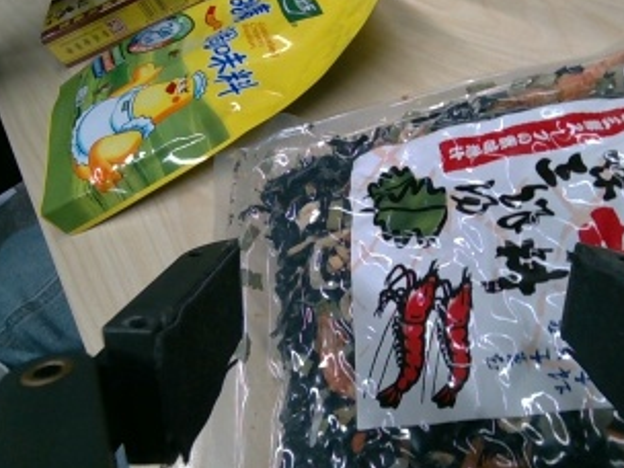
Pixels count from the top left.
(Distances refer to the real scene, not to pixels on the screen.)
1. So how far is the point at [620, 257] from the point at [218, 169]? No need to be exact. Say it as you would aloud.
one hundred seventy-two millimetres
2. depth of the point at [419, 364]
No need to be exact. Say it as you would aloud.
one hundred twenty-three millimetres
3. Which is further off, the point at [228, 407] or the yellow spout pouch at [191, 79]?
the yellow spout pouch at [191, 79]
